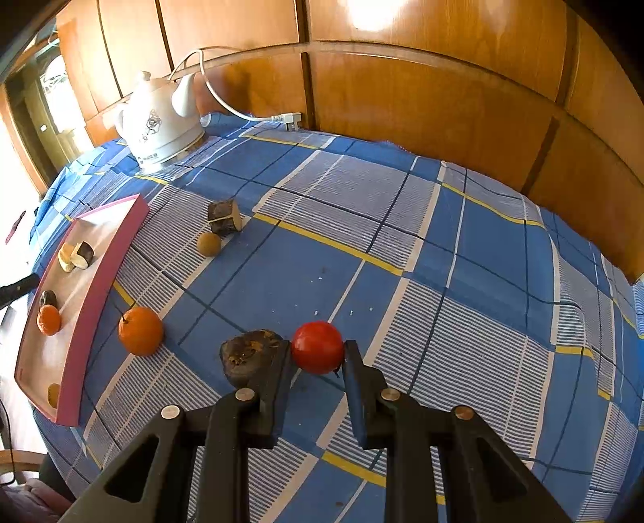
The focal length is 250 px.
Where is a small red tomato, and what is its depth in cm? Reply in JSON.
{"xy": [318, 347], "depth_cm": 10.8}
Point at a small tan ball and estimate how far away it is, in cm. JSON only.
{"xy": [209, 244], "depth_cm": 21.8}
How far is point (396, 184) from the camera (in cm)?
27.2
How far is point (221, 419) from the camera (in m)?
0.064
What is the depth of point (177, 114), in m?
0.299
